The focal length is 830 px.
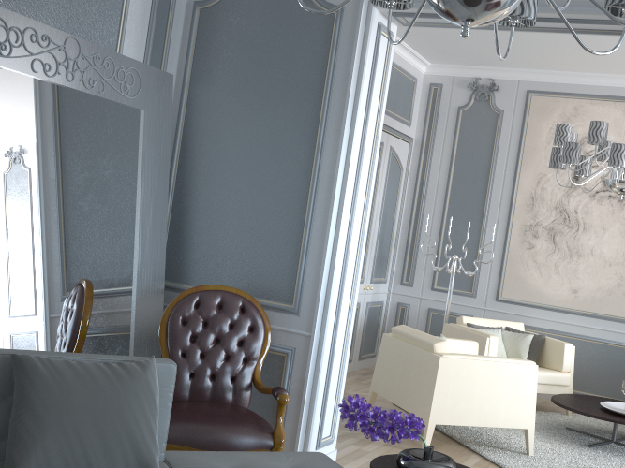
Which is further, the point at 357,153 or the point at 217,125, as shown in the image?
the point at 217,125

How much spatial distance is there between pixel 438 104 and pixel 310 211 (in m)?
3.89

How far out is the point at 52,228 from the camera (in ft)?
11.2

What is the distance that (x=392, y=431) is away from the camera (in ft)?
9.05

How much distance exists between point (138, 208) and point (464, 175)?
4.03 metres

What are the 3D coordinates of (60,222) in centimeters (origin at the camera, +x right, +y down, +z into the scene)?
(-102, -5, 345)

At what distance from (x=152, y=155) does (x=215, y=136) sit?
1.08 feet

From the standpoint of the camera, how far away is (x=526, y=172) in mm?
7047

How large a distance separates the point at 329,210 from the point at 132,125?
0.98 m

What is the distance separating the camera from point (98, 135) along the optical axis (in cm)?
365

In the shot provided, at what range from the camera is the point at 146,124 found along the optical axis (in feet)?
12.9

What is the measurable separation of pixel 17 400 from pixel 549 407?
504cm

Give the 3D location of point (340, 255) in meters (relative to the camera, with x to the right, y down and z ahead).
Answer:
(0.13, 0.10, 3.82)

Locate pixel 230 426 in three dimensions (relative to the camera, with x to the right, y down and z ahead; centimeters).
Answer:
(-33, 77, 335)

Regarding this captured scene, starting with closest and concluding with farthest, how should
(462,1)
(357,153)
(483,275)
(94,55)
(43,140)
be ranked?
(462,1), (43,140), (94,55), (357,153), (483,275)

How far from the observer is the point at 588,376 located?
673 centimetres

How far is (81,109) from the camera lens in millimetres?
3545

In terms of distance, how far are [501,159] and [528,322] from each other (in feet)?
4.67

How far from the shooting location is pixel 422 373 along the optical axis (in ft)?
15.5

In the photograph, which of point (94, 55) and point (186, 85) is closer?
point (94, 55)

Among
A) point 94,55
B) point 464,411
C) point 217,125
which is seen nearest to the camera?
point 94,55

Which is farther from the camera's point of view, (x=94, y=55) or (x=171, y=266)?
(x=171, y=266)

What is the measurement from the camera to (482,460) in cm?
456
